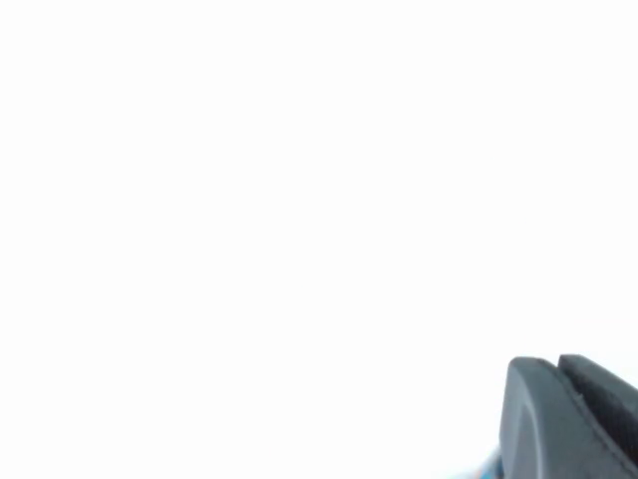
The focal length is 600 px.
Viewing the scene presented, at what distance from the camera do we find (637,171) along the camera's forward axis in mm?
406
